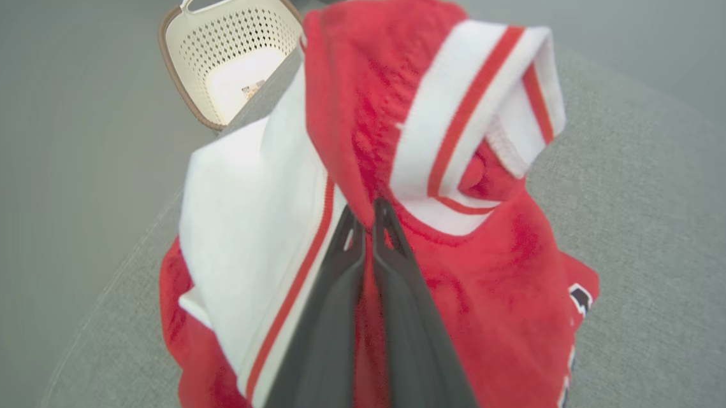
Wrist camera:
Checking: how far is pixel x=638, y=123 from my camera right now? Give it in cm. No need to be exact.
approximately 24 cm
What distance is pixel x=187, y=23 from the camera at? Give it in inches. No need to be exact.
approximately 22 in
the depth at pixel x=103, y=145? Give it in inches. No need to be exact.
approximately 28 in
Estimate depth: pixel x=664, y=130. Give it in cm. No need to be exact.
approximately 24 cm
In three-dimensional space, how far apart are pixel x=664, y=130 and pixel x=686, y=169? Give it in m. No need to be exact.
approximately 0.04 m
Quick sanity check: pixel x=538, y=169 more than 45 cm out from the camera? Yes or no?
no
